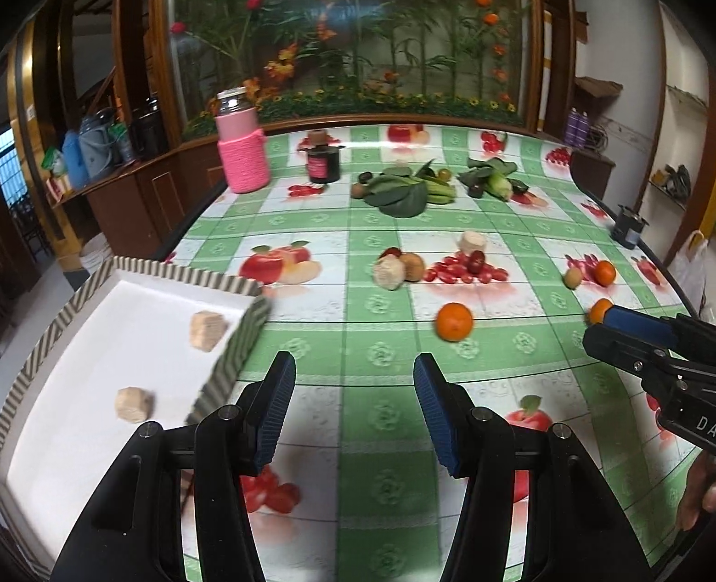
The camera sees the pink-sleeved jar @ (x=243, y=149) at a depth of 39.0 cm.
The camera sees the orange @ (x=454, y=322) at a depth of 20.6 cm.
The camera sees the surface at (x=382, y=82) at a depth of 103.9 cm.
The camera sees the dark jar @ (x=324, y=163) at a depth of 43.1 cm.
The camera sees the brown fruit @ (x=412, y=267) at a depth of 25.6 cm.
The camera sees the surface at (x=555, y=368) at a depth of 18.9 cm.
